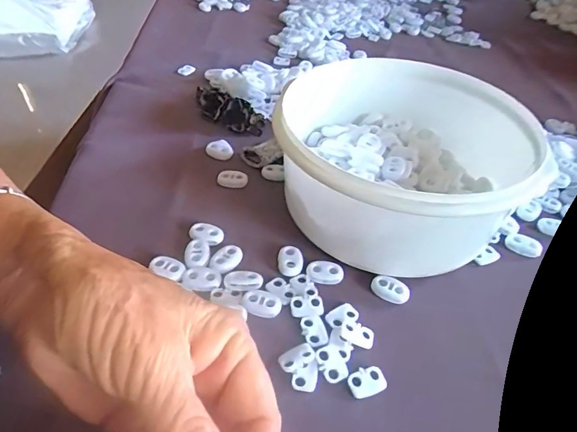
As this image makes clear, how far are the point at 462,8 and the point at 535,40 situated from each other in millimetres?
136

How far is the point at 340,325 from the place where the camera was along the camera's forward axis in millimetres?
239

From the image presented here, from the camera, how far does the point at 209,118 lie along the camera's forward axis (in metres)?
0.393

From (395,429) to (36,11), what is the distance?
6.421 ft

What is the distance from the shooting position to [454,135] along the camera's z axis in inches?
12.67

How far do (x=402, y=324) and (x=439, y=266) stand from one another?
0.144 feet

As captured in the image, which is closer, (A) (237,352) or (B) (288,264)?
(A) (237,352)

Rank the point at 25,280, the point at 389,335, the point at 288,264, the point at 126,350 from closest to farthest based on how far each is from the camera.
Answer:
the point at 126,350 → the point at 25,280 → the point at 389,335 → the point at 288,264

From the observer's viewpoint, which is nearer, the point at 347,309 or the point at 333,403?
the point at 333,403

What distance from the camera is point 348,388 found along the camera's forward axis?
214 mm

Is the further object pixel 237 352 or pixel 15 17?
pixel 15 17

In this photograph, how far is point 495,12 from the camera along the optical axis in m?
0.650

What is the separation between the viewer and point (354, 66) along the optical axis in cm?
32.2

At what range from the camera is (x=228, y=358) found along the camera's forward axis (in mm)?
172

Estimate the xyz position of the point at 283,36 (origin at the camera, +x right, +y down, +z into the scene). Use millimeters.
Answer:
(-6, -219, 526)

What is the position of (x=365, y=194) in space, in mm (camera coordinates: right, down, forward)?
(38, -11, 214)

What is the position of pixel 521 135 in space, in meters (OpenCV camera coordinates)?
(0.150, -0.052, 0.277)

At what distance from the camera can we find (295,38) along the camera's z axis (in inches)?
20.26

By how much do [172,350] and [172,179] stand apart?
0.202 metres

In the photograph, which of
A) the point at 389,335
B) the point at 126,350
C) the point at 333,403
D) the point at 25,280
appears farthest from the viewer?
the point at 389,335

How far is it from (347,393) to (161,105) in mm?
310

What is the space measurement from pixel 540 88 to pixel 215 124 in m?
0.338

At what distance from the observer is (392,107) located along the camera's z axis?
340mm
